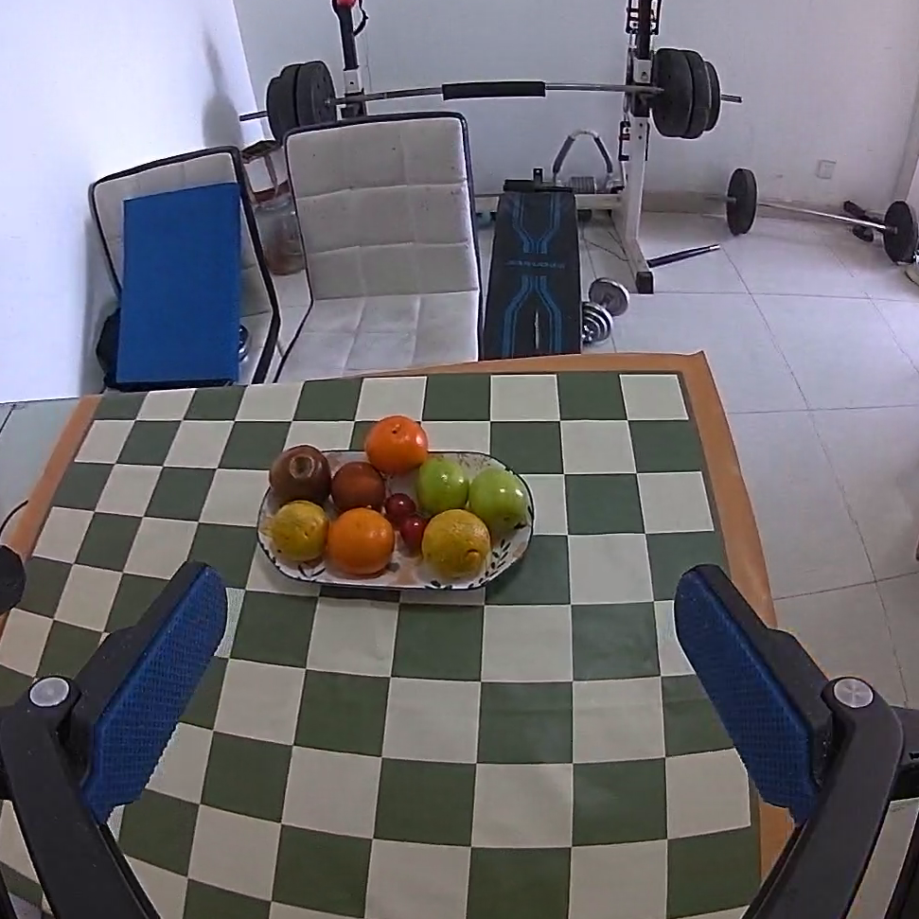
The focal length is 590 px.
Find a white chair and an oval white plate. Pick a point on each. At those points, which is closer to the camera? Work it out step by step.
White chair: at (385, 256), depth ≈ 130.8 cm
Oval white plate: at (519, 550), depth ≈ 53.5 cm
Comparison: 53.5 < 130.8
Closer: oval white plate
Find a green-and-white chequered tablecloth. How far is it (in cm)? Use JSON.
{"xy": [452, 709], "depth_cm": 45.8}
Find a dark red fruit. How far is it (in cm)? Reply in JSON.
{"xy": [357, 486], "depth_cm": 56.3}
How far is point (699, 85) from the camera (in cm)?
154.7
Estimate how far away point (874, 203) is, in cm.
222.0
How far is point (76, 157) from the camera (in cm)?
108.9
